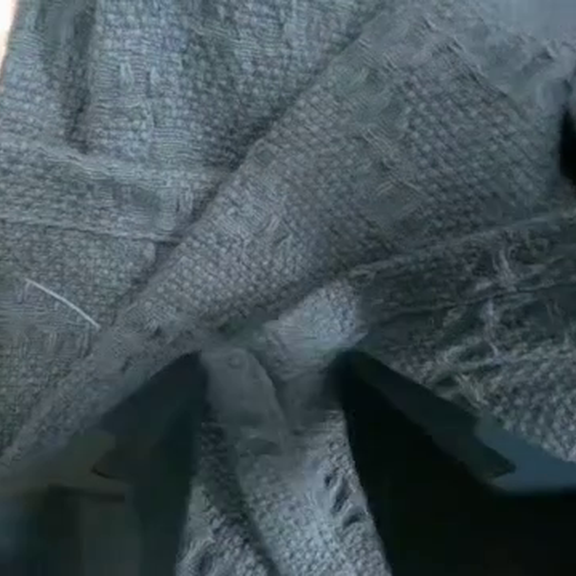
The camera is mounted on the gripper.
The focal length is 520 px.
image from the wrist: is it up or down to get on the grey cloth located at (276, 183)
=> The answer is up.
